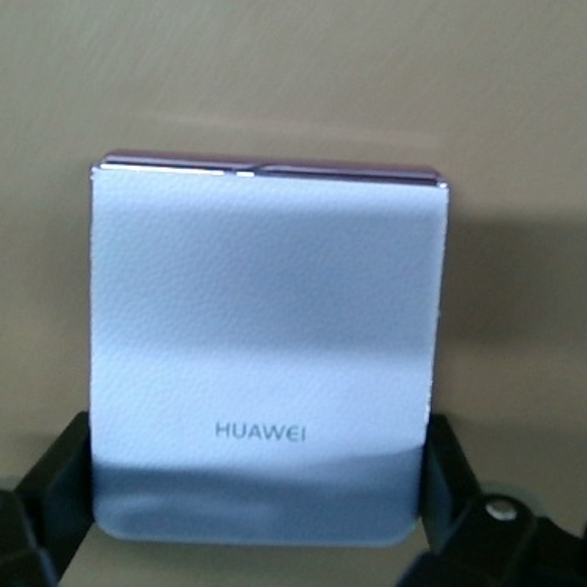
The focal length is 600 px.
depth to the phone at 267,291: 12.9 cm.
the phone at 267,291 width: 7.5 cm.
